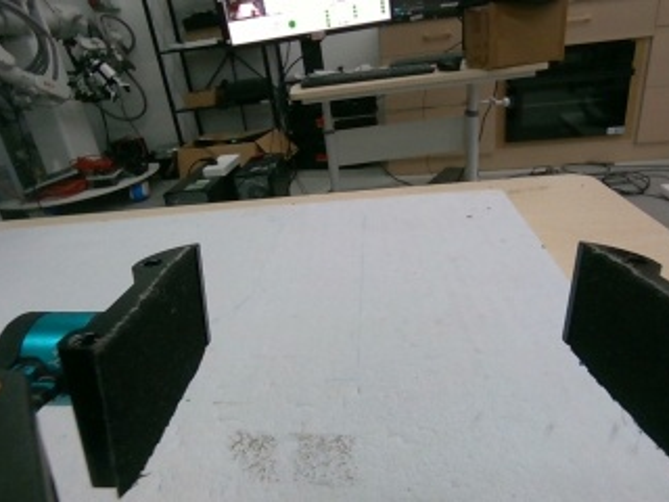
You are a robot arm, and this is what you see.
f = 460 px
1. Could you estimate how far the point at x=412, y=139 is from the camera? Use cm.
194.0 cm
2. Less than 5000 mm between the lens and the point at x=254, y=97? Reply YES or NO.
YES
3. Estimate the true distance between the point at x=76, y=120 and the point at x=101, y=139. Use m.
0.361 m
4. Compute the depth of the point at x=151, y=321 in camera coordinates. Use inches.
3.0 in
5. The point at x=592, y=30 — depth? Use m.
2.269 m
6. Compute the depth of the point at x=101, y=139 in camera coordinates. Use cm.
322.6 cm
